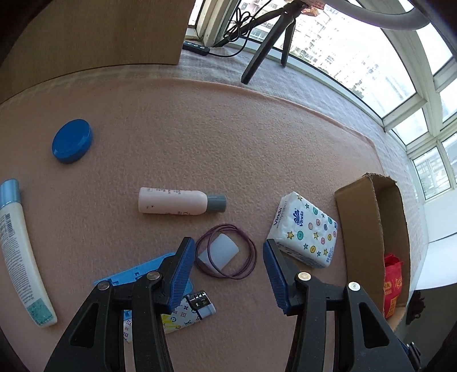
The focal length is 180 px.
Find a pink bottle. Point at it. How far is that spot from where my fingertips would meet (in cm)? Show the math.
Where the fingertips would meet: pixel (229, 241), depth ~ 13.1 cm
Pink bottle: pixel (153, 200), depth ~ 12.4 cm
Forward = object depth - fingertip depth = 12.4 - 13.1 = -0.7 cm
Right of the fingertips ~ -5.7 cm
Down from the fingertips ~ -3.1 cm
Straight-line distance = sqrt(forward**2 + right**2 + down**2) = sqrt((-0.7)**2 + (-5.7)**2 + (-3.1)**2) = 6.5 cm
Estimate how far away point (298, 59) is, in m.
0.36
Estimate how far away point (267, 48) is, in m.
0.21
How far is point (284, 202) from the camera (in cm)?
16.8
